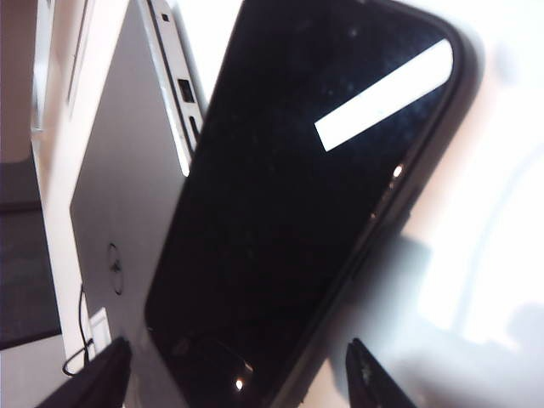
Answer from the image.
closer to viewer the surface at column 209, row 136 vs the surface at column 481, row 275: the surface at column 481, row 275
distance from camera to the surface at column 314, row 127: 111 millimeters
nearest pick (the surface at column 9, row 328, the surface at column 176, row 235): the surface at column 176, row 235
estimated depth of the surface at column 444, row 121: 86 millimeters
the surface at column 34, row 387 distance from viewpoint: 2054 millimeters
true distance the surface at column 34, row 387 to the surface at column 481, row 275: 2567 millimeters
